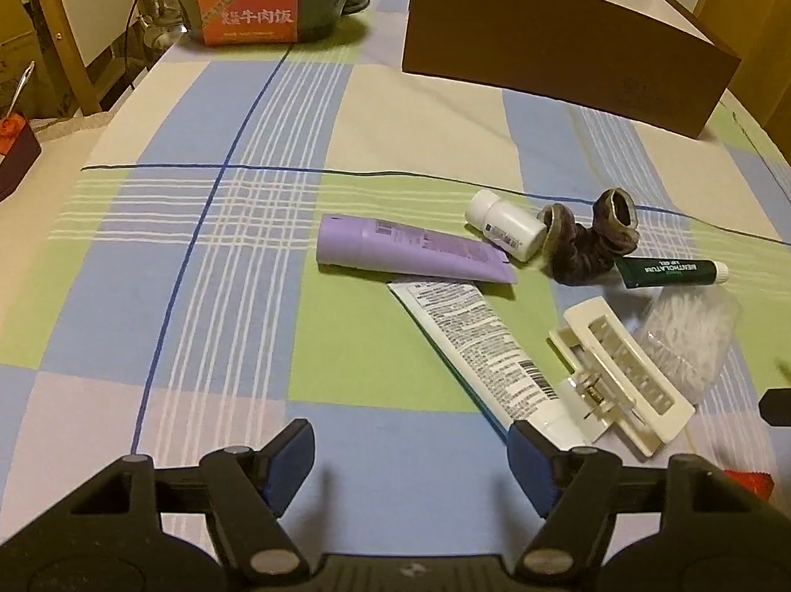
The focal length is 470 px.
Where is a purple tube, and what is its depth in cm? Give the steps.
Pixel: (378, 245)
Edge pixels: (415, 274), (420, 228)
Apparent span = sqrt((420 - 415)^2 + (274 - 228)^2) = 46 px
True span: about 2.6 cm
Distance from the camera = focal length * true span / apparent span = 470 * 2.6 / 46 = 26.6 cm
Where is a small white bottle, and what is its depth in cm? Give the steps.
Pixel: (507, 225)
Edge pixels: (470, 201), (540, 247)
Apparent span = sqrt((540 - 470)^2 + (247 - 201)^2) = 84 px
True span: about 5.1 cm
Distance from the camera = focal length * true span / apparent span = 470 * 5.1 / 84 = 28.5 cm
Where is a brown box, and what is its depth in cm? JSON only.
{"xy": [503, 14], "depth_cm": 34.5}
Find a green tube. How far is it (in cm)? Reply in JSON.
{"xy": [639, 273], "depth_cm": 24.3}
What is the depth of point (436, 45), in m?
0.379
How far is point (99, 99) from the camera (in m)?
0.812
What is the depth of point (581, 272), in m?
0.272
